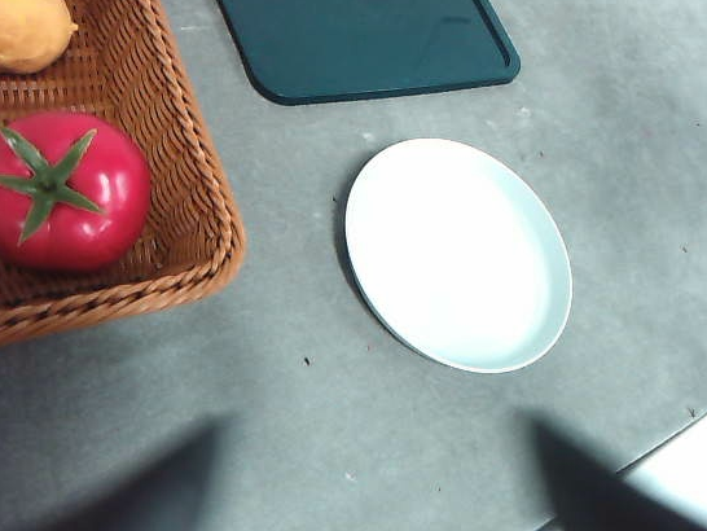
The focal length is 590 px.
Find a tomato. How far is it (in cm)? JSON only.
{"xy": [58, 183], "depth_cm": 26.3}
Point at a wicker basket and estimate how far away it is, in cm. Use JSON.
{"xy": [118, 73], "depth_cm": 36.0}
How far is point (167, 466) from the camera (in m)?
0.115
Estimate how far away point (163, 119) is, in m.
0.333
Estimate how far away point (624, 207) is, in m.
0.545
